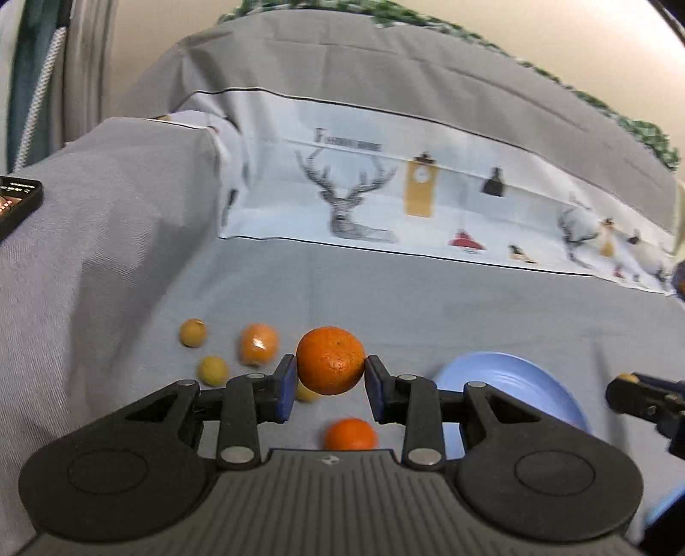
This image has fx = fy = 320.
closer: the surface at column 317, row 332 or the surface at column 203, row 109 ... surface at column 317, row 332
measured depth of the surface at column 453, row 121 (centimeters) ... 55.8
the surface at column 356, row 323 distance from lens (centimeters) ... 37.1
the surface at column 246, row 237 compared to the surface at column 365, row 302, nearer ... surface at column 365, row 302
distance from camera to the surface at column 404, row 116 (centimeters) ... 55.5
